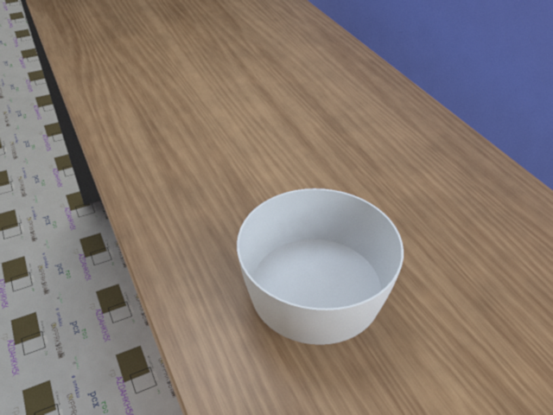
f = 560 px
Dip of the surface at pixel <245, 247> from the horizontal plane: 81°
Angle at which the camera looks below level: 43°
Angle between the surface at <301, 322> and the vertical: 9°
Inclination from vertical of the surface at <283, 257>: 90°
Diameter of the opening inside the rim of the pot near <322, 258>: 6 inches
